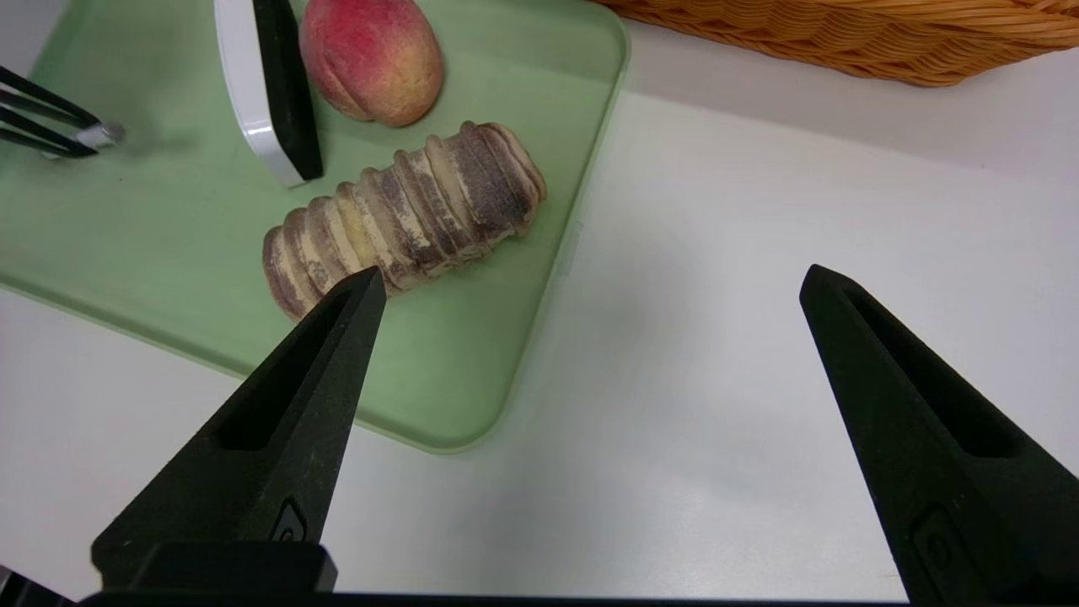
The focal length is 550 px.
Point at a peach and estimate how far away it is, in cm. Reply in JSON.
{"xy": [375, 59], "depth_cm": 27.0}
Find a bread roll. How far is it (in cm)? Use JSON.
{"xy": [413, 212], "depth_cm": 26.9}
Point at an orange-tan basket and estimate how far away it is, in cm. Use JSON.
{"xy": [885, 42], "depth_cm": 25.9}
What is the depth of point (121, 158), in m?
0.348
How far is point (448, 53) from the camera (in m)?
0.333
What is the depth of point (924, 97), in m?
0.293
